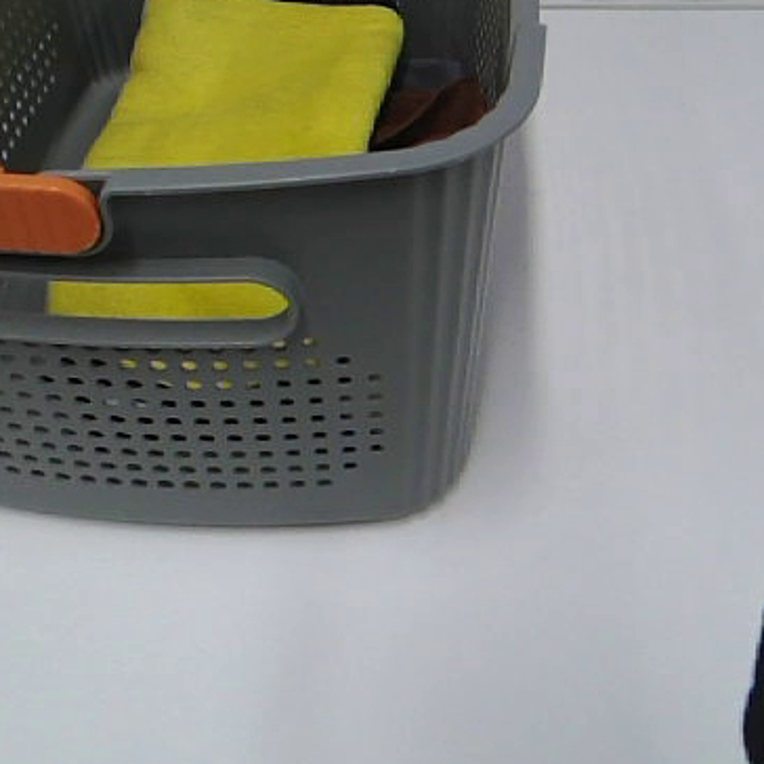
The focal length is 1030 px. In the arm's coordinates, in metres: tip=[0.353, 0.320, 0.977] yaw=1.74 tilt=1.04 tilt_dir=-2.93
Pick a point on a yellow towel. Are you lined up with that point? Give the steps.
Yellow towel: pixel (238, 85)
Spot straight below the gripper: below the picture
Error right in the picture ≈ -0.059 m
Error up in the picture ≈ 0.391 m
Picture right, in the arm's axes = (cos(yaw), sin(yaw)) = (cos(1.74), sin(1.74)) = (-0.168, 0.986)
Picture up, in the arm's axes = (-sin(yaw), cos(yaw)) = (-0.986, -0.168)
Move = error right · picture right + error up · picture up = -0.059 · (-0.168, 0.986) + 0.391 · (-0.986, -0.168) = (-0.376, -0.124) m
New position = tip + move = (0.353, 0.320) + (-0.376, -0.124) = (-0.023, 0.196) m
Length of the move = √((-0.376)² + (-0.124)²) = 0.396 m
Lined up (within 0.02 m)? 0.396 ≥ 0.02, so no
